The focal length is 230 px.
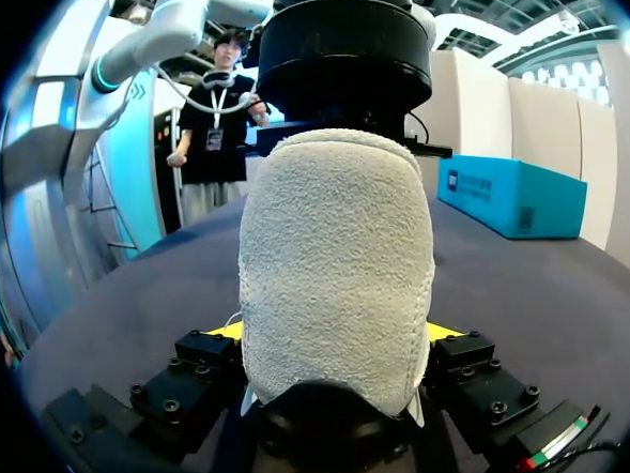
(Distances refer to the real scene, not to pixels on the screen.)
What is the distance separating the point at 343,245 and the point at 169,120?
2949 millimetres

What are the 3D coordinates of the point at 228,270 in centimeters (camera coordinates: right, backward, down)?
(-10.2, -25.0, 3.9)

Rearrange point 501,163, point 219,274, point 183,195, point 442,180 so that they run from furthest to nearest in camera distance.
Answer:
point 183,195 > point 442,180 > point 501,163 > point 219,274

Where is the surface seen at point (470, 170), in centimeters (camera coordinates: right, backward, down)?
(35.2, -41.3, -15.4)

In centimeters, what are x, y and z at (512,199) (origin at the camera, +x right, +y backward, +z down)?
(33.6, -27.2, -6.6)

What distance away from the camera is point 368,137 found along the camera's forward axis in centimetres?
6.2

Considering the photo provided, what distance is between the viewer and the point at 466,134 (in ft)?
4.141

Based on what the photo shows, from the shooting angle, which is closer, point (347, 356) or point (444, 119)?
point (347, 356)

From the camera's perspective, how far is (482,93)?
114.6 centimetres

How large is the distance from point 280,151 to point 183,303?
0.623ft

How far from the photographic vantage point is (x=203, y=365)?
6.6cm

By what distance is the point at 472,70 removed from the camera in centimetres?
106.3

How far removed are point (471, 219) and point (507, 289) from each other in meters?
0.282

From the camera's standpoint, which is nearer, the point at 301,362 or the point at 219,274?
the point at 301,362

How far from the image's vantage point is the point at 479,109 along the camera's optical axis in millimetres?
1197

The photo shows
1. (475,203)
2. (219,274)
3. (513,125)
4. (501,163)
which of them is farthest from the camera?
(513,125)

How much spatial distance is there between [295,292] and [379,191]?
0.036 m

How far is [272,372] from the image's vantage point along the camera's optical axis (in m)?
0.061

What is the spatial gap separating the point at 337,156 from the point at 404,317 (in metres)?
0.050

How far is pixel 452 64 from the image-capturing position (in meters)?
1.078

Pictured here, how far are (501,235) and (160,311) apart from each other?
0.504m

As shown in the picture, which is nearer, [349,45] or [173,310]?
[349,45]

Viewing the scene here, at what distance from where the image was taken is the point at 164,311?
170mm
